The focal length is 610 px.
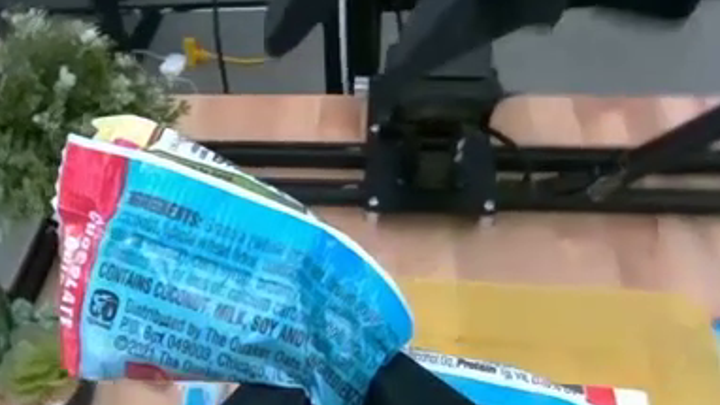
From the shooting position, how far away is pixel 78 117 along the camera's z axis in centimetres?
44.8

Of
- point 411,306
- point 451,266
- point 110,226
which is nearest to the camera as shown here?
point 110,226

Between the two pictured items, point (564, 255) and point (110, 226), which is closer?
point (110, 226)

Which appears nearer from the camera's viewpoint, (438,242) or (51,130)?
(51,130)

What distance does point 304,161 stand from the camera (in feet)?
2.129

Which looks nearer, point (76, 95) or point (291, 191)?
point (76, 95)

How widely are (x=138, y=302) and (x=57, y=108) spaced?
16.20 inches

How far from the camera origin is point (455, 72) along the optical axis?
1.699ft

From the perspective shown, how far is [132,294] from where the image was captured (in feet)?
0.286

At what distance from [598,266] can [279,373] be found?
0.537 meters

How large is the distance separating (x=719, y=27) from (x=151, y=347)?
8.995ft

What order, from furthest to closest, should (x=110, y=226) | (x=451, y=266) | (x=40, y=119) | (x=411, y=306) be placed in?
(x=451, y=266)
(x=411, y=306)
(x=40, y=119)
(x=110, y=226)

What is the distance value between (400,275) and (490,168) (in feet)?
0.486

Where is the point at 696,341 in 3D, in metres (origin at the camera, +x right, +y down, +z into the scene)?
(0.234, 0.100, 0.458)

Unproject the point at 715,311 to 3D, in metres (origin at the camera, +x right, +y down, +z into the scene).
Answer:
(0.291, 0.092, 0.544)

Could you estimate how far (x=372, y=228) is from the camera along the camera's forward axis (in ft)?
1.976

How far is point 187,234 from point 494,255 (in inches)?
20.45

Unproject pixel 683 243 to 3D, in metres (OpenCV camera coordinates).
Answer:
(0.288, 0.040, 0.595)

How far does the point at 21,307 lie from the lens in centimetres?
43.9

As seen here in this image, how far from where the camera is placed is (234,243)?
8.7 cm

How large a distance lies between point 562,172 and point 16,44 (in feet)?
1.654

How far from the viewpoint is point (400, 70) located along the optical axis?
0.196m

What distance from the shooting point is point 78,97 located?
448 millimetres
